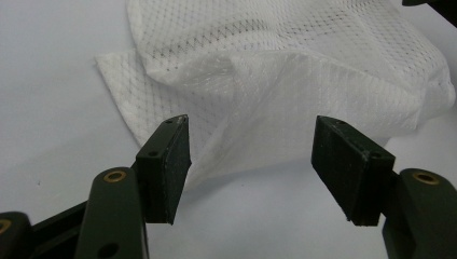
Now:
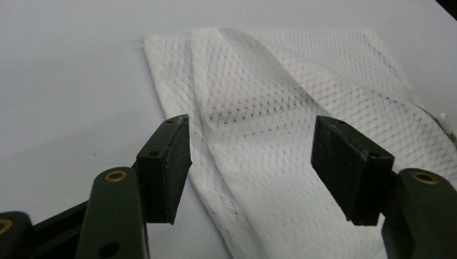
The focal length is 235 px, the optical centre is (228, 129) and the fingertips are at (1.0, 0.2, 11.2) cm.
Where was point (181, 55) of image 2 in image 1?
[139, 70]
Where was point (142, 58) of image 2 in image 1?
[100, 79]
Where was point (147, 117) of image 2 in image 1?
[115, 136]
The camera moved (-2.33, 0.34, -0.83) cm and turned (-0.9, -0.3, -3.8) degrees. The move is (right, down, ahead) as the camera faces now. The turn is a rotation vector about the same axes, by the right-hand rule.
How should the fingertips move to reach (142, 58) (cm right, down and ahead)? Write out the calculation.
Match in image 1: (100, 79)
Lens distortion: small
Corrected for the turn = (100, 79) rotated by (0.9, 0.3, 3.8) degrees = (105, 67)
Parallax in x = 105 − 142 = -37 px
Pixels from centre = 105 − 228 = -123 px
Depth = (focal length × move right − pixels from centre × move ahead) ÷ parallax = (235 × (-2.33) − (-123) × (-0.83)) ÷ (-37) = (-547.55 − 102.09) ÷ (-37) = -649.64 ÷ (-37) = 17.6 cm
Right of the camera = (x − centre x) × depth ÷ focal length = (142 − 228) × 17.6 ÷ 235 = -6.4 cm
Down from the camera = (y − centre y) × depth ÷ focal length = (58 − 129) × 17.6 ÷ 235 = -5.3 cm
Offset = (right, down, depth) − fingertips = (-6.4, -5.3, 17.6) − (1.0, 0.2, 11.2) = (-7.4, -5.5, 6.4) cm
If I closed now, would that point be between the fingertips? no
